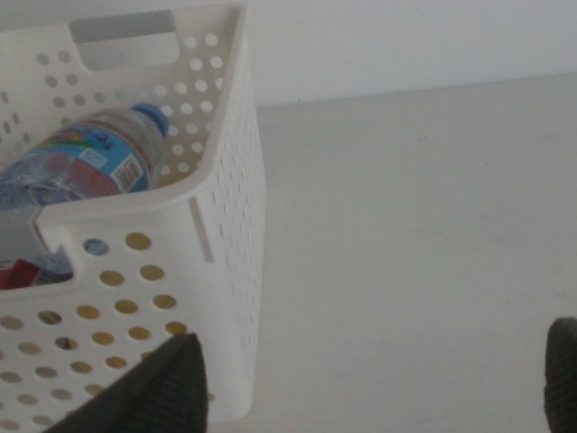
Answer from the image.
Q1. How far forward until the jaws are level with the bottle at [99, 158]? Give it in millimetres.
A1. roughly 218mm

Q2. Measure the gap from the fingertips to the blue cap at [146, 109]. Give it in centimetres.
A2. roughly 37.3cm

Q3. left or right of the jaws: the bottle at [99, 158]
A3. left

